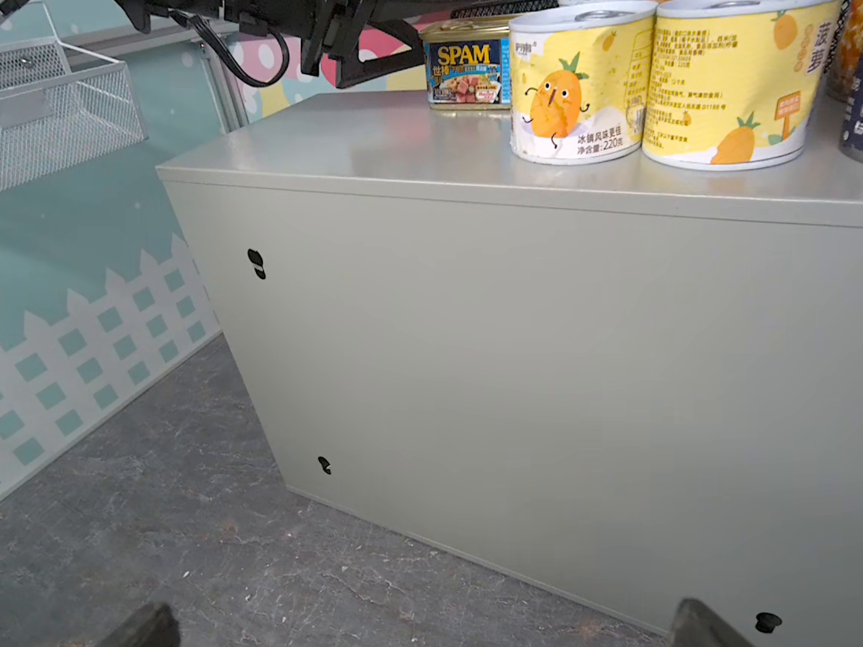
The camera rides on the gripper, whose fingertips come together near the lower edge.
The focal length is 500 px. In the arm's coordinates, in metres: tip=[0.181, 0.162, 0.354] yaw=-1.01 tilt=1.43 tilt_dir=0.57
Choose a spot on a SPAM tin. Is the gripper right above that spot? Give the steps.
SPAM tin: at (467, 74)
Where the gripper would land: below the image
Offset right in the image ≈ 0.044 m
Offset up in the image ≈ 0.362 m
Image right, in the arm's axes = (cos(yaw), sin(yaw)) = (cos(-1.01), sin(-1.01)) = (0.532, -0.847)
Image up, in the arm's axes = (-sin(yaw), cos(yaw)) = (0.847, 0.532)
Move = offset right × image right + offset up × image up = 0.044 × (0.532, -0.847) + 0.362 × (0.847, 0.532) = (0.330, 0.155) m
Target = tip + move = (0.181, 0.162) + (0.330, 0.155) = (0.511, 0.317) m
Distance to move = √(0.330² + 0.155²) = 0.365 m
Lined up (within 0.02 m)? 0.365 ≥ 0.02, so no
